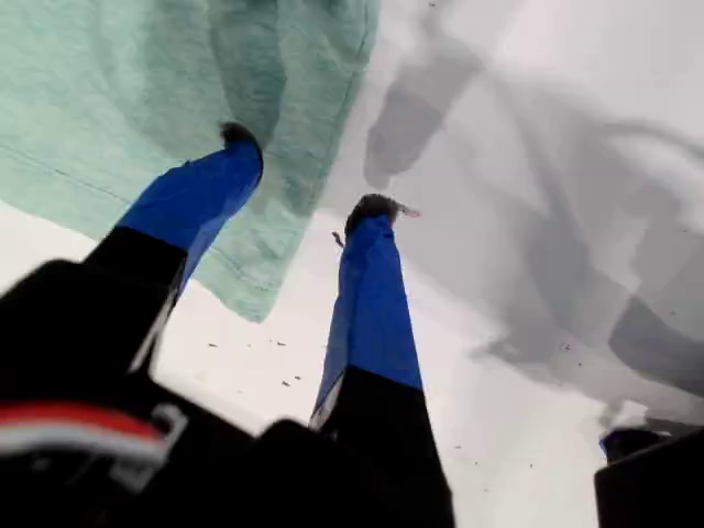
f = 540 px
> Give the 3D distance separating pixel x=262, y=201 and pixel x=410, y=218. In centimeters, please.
5.1 centimeters
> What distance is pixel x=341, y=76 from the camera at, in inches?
5.7 inches
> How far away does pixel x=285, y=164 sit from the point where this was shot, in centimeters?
16.9 centimeters
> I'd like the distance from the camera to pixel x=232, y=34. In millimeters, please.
144 millimeters
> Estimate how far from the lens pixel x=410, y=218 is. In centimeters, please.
17.0 centimeters
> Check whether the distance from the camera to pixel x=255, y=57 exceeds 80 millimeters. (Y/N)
Y
